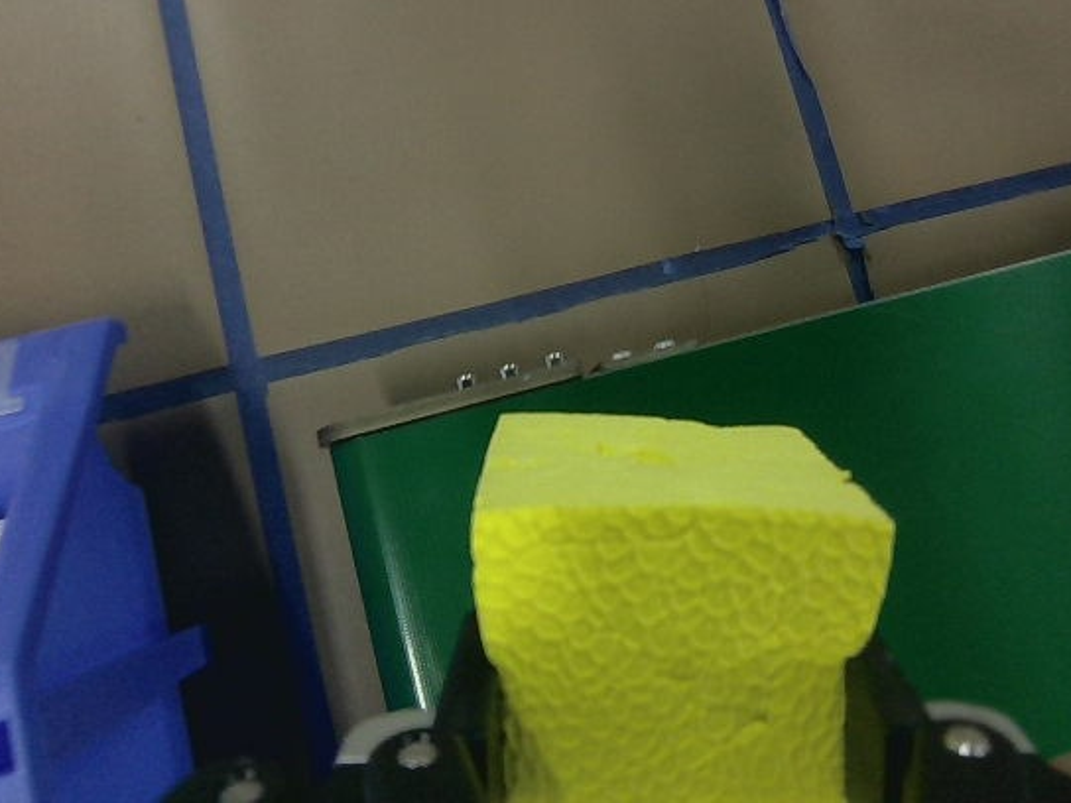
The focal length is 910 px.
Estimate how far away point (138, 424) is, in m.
0.328
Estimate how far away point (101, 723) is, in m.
0.229
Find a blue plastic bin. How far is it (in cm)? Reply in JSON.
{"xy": [75, 666], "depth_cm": 23.1}
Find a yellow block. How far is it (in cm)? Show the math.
Location: (684, 575)
Edge pixels: (477, 608), (879, 608)
Size in the image = 879 - 477 = 402 px
Actual size ≈ 5.8 cm
Depth = focal length * actual size / size in the image = 910 * 5.8 / 402 = 13.1 cm
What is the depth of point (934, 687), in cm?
27.4
